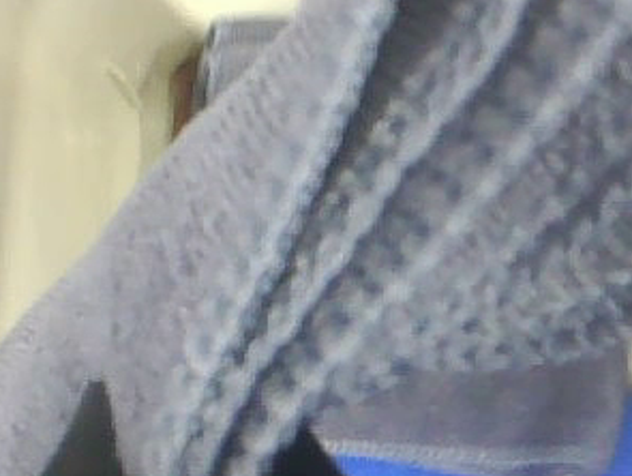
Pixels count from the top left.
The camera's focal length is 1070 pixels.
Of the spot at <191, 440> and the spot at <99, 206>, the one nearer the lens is the spot at <191, 440>.
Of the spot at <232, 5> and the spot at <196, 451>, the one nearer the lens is the spot at <196, 451>.
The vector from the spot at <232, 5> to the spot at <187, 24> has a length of 2.1 cm.
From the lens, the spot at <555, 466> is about 40.3 cm away.
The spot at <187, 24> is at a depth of 43.9 cm.
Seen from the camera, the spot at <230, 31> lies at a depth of 44.1 cm.
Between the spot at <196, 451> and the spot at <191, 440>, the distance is 0.1 cm.
